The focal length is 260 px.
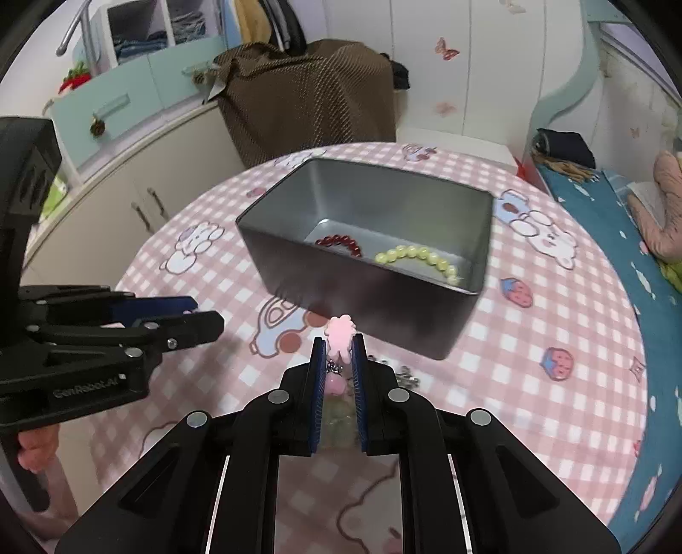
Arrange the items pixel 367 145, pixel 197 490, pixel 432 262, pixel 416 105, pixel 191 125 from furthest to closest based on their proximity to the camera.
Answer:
1. pixel 416 105
2. pixel 191 125
3. pixel 367 145
4. pixel 432 262
5. pixel 197 490

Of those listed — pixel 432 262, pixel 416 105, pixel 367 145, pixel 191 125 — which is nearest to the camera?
pixel 432 262

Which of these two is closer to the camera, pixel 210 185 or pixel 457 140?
pixel 210 185

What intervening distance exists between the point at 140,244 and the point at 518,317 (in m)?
0.868

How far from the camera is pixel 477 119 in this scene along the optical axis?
3.541 ft

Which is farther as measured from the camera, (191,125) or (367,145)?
(191,125)

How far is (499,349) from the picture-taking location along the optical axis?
0.149m

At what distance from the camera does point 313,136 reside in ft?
2.375

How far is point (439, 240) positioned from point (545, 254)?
11.9cm

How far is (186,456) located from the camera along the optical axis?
1.98 inches

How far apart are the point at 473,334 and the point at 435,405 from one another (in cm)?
5.7

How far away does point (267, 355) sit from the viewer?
0.168 m

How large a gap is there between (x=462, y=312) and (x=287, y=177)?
14.9 centimetres

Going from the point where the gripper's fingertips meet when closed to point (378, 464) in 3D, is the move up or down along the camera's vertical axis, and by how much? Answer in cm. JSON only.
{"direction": "down", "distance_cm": 6.2}

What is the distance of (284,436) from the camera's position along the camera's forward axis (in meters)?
0.067

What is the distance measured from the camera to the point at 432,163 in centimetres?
31.2

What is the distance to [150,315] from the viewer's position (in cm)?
13.2

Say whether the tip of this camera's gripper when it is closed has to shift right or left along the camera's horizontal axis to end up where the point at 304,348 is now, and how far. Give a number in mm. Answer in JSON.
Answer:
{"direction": "left", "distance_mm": 22}

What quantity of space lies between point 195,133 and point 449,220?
893mm

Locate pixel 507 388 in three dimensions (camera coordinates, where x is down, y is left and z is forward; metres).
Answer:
(0.066, -0.108, 0.131)

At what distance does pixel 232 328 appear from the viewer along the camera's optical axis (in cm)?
18.5

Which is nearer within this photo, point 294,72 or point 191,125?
point 294,72

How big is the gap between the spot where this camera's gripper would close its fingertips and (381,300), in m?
0.036

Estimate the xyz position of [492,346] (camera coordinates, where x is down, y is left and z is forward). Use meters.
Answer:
(0.043, -0.105, 0.151)

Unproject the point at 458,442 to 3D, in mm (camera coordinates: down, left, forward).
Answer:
(48, -37, 63)

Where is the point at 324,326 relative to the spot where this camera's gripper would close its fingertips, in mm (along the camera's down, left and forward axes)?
(-7, 9, 49)

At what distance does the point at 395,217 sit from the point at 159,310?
18.7 cm
